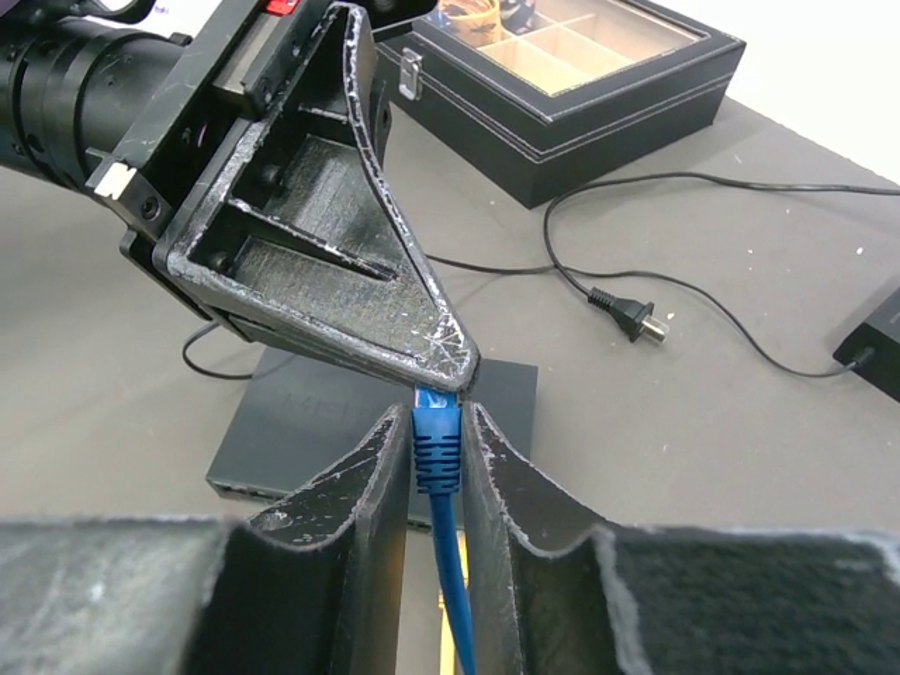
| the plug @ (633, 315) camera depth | 13.7 inches |
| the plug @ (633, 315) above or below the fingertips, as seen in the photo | above |
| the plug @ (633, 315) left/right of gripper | right |
